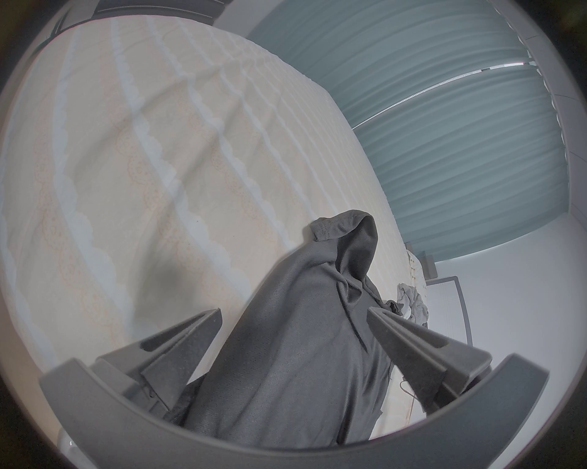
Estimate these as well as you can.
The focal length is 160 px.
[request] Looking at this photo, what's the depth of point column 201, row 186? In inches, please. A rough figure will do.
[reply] 5 inches
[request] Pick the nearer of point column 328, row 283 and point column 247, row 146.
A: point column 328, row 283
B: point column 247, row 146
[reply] B
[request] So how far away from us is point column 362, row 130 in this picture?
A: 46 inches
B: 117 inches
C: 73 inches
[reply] A
